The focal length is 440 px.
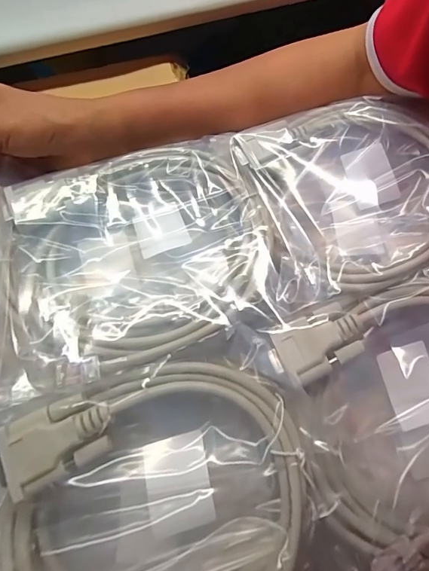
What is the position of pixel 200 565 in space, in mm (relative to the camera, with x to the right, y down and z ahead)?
(-5, 128, 249)

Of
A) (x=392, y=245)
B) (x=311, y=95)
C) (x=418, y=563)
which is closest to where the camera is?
(x=418, y=563)

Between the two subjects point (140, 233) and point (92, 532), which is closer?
point (92, 532)

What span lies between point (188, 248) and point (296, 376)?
0.305 ft

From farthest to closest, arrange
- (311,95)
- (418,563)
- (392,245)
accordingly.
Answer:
(311,95) > (392,245) > (418,563)

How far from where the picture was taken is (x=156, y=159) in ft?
0.93

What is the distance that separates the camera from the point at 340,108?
0.29m

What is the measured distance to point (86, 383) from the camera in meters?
0.24

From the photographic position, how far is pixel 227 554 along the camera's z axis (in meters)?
0.25

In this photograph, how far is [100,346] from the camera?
0.24 meters

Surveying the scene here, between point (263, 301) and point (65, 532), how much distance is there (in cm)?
13.8

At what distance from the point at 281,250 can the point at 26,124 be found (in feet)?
0.58

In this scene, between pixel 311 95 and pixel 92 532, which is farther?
pixel 311 95

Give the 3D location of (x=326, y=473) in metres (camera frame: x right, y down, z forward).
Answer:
(0.057, 0.088, 0.240)

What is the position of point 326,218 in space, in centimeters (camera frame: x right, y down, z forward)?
(7.3, -4.6, 27.8)

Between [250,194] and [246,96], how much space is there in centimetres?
7.8

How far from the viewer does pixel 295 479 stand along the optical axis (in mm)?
231

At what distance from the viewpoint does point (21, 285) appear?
258 millimetres

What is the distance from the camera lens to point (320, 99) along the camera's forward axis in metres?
0.29

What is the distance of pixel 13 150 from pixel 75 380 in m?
0.15

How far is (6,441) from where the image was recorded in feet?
0.76

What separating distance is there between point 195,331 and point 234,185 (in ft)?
0.30
